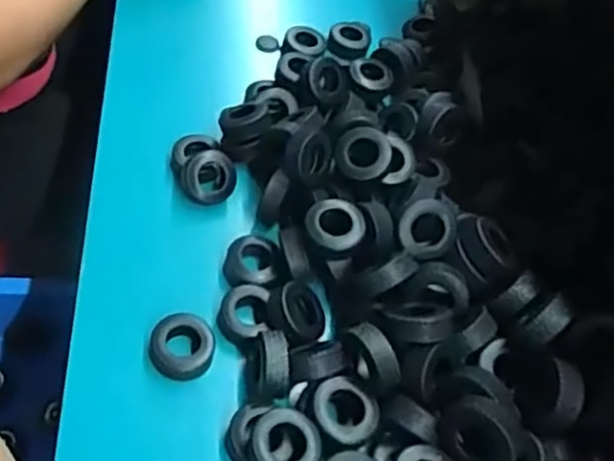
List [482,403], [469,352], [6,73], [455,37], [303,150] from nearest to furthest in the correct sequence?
1. [482,403]
2. [469,352]
3. [303,150]
4. [6,73]
5. [455,37]

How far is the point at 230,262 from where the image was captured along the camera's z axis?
445mm

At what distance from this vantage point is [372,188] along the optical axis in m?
0.47

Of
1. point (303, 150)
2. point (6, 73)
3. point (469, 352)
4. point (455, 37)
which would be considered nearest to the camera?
point (469, 352)

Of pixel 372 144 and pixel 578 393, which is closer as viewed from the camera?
pixel 578 393

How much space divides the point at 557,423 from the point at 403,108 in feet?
0.77

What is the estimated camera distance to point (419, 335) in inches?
15.36

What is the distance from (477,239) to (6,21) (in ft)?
1.24

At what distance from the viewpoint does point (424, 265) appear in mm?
425

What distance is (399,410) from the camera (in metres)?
0.39

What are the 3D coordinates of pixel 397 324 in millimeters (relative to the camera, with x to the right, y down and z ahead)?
(49, 51, 395)

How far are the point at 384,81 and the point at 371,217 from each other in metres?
0.16

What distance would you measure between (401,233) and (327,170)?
0.07m

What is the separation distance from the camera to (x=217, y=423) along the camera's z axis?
401 mm

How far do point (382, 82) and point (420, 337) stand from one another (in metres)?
0.24

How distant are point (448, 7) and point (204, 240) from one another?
31.9cm

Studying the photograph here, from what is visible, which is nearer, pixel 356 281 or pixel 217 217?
pixel 356 281

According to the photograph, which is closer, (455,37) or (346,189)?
(346,189)

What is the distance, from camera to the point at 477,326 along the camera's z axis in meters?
0.41

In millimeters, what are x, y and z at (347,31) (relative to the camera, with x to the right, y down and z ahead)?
(36, -178, 604)

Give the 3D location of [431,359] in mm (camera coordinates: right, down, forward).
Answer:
(67, 71, 399)

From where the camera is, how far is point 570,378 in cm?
38.2

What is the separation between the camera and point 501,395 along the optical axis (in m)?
0.37
